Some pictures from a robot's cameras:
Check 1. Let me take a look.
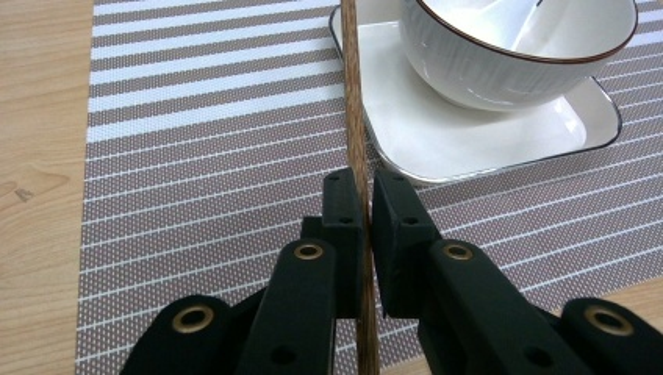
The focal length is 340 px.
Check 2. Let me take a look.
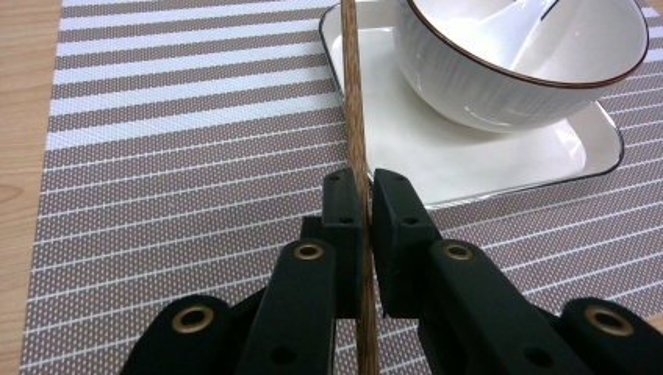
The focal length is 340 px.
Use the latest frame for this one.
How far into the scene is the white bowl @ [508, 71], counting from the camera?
13.3 centimeters
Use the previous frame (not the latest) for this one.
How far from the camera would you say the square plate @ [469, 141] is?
20.3 centimeters
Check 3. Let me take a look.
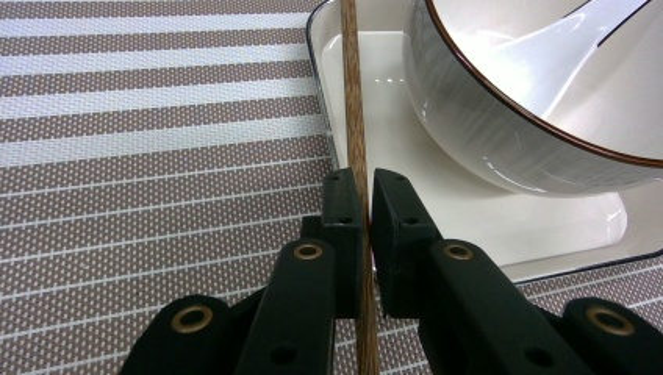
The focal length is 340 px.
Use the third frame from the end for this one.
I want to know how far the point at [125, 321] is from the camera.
14.9 centimeters
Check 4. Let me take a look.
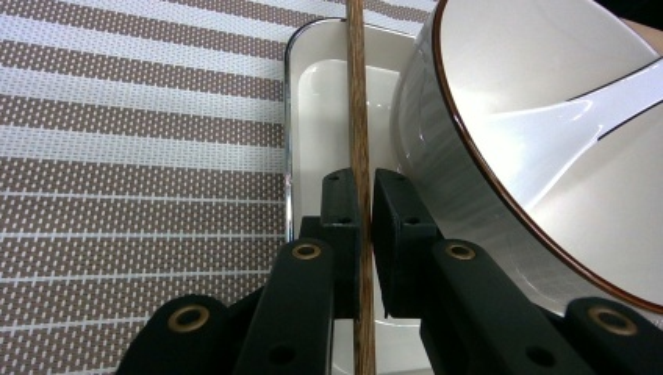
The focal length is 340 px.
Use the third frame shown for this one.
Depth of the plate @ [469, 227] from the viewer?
14.8 centimeters
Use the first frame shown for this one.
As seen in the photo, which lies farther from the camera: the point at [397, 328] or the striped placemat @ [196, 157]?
The striped placemat @ [196, 157]
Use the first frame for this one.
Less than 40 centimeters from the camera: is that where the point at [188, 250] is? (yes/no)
Yes
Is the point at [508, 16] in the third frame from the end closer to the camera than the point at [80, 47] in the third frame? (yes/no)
No
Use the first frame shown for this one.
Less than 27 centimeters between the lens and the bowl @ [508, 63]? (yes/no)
Yes
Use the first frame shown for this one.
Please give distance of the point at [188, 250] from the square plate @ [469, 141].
16.8 centimeters
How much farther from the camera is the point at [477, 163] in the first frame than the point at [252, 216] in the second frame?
2.9 centimeters
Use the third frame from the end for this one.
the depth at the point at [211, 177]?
17.4 centimeters
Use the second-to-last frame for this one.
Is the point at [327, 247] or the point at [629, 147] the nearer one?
The point at [327, 247]
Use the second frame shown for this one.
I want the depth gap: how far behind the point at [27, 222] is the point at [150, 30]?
6.1 centimeters
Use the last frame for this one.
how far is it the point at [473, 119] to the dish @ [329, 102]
6.0 centimeters
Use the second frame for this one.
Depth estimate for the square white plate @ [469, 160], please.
19.1 centimeters
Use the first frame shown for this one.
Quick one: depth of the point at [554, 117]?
21.4 centimeters
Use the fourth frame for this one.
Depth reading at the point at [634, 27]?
29.2 centimeters
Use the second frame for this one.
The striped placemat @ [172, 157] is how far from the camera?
17.8 centimeters
